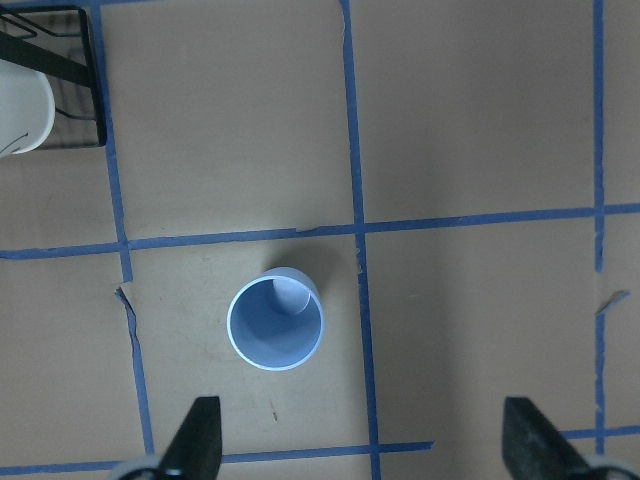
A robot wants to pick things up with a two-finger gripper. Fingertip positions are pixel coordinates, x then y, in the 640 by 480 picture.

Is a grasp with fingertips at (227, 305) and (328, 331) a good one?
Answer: Yes

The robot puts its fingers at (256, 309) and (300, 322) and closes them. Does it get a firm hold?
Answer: No

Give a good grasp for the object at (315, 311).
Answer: [[228, 300], [327, 331]]

